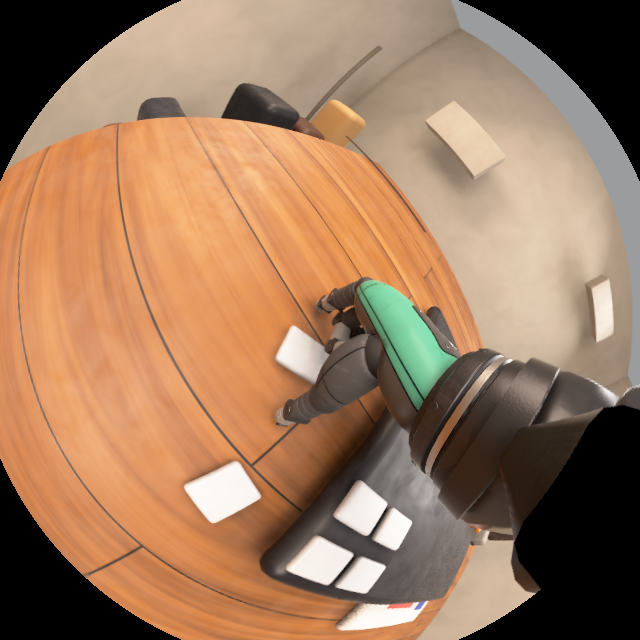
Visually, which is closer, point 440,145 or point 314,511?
point 314,511

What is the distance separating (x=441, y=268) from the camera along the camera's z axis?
0.654 m

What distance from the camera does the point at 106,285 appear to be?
0.103 meters

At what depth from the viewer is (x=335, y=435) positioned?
0.614ft

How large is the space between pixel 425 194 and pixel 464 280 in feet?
3.101

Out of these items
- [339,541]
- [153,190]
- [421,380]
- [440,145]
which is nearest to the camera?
[421,380]

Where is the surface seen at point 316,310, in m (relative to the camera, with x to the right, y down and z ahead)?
(-0.004, -0.010, 0.222)

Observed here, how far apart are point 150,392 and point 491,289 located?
2.385 meters

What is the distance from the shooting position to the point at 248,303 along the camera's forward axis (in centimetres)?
18.1

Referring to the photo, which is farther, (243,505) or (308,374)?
(308,374)

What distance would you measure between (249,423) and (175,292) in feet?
0.397

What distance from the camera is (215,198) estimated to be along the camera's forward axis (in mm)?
191

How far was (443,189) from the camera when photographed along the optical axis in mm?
1489

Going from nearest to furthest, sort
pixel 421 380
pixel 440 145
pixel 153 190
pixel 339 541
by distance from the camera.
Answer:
1. pixel 421 380
2. pixel 339 541
3. pixel 153 190
4. pixel 440 145

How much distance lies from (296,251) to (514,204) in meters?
2.194

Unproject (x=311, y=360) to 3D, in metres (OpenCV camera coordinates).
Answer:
(-0.008, 0.037, 0.192)

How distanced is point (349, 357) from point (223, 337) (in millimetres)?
109

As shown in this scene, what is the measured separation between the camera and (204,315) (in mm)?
153

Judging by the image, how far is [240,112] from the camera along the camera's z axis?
592mm

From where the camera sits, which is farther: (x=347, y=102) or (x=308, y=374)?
(x=347, y=102)

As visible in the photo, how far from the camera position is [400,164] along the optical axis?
5.284ft

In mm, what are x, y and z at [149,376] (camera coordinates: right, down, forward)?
(-121, 40, 111)

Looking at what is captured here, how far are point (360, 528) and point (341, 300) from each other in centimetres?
19.6
